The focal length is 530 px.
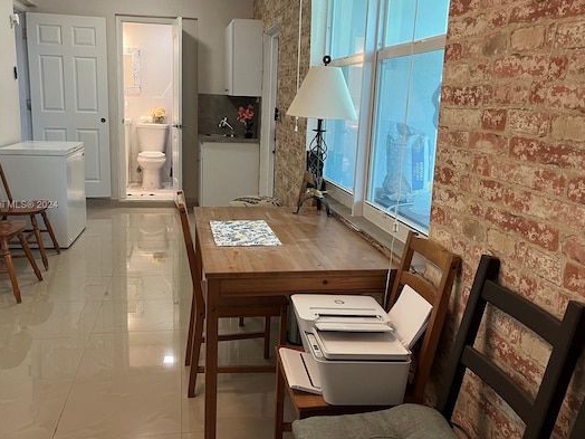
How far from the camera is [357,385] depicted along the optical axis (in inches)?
66.8

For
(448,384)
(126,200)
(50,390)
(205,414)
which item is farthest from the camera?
(126,200)

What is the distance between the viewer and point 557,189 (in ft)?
4.21

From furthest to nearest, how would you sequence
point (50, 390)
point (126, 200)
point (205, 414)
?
point (126, 200), point (50, 390), point (205, 414)

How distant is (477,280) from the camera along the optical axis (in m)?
1.54

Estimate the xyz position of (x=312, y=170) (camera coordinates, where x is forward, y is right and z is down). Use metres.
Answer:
(3.40, 0.12, -0.32)

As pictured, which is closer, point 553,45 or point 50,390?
point 553,45

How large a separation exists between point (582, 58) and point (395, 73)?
1.46 m

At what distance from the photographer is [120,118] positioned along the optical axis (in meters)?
6.08

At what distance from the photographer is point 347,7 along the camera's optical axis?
3181mm

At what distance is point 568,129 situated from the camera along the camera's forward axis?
1.24 m

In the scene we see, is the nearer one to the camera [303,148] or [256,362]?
[256,362]

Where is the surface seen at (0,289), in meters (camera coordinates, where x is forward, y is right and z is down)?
(3.54, -1.99, 0.48)

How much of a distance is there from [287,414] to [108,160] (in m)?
4.58

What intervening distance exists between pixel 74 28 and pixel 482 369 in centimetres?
562

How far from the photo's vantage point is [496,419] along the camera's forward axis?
59.7 inches

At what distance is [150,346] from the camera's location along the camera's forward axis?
2867 mm

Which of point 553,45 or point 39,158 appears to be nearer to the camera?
point 553,45

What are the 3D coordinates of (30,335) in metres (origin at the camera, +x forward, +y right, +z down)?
(2.92, -1.47, 0.65)

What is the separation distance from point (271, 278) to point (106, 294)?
78.1 inches

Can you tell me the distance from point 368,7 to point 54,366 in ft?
7.95

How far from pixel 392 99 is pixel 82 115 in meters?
4.37

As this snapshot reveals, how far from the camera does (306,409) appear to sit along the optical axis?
1681 millimetres
